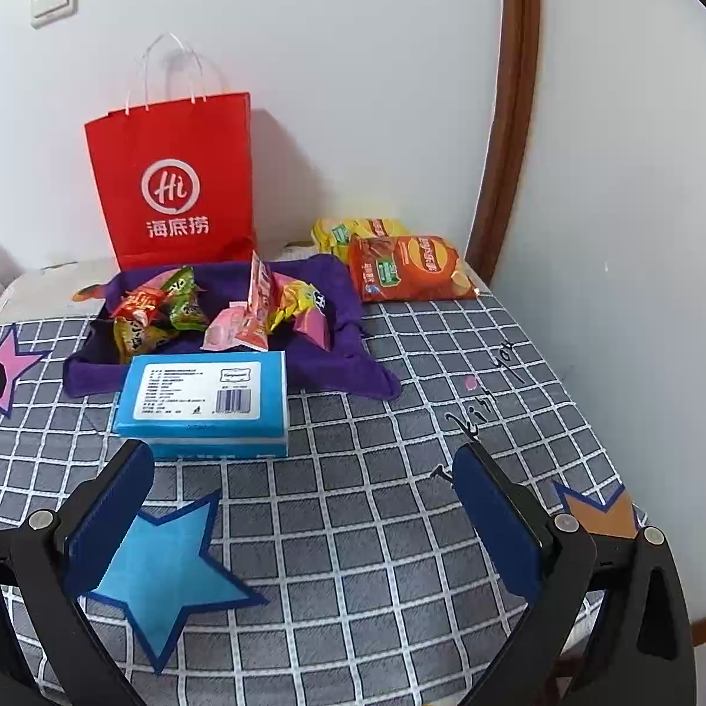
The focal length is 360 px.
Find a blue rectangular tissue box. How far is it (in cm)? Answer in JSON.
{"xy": [209, 403], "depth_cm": 30.1}
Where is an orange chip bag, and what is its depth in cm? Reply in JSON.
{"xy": [419, 268], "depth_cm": 49.7}
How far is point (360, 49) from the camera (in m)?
0.438
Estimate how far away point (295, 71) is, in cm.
45.6
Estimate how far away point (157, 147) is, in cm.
40.2
